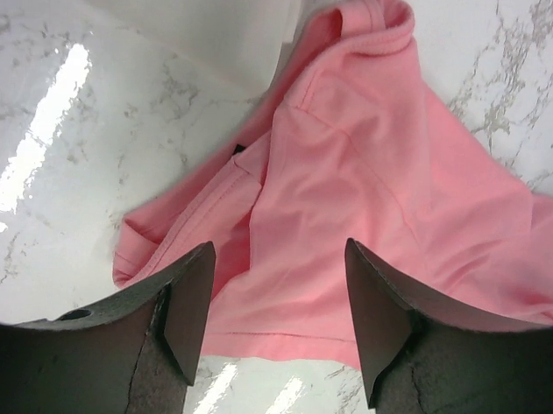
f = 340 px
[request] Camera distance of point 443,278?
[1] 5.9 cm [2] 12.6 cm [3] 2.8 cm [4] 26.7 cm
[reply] [4] 26.7 cm
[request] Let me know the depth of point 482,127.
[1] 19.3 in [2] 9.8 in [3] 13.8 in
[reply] [2] 9.8 in
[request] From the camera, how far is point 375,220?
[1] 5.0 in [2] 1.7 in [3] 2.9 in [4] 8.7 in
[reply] [4] 8.7 in
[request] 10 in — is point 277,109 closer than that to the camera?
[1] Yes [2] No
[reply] [1] Yes
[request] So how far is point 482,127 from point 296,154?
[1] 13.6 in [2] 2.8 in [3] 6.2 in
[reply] [3] 6.2 in
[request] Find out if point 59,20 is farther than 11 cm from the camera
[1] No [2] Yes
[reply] [2] Yes
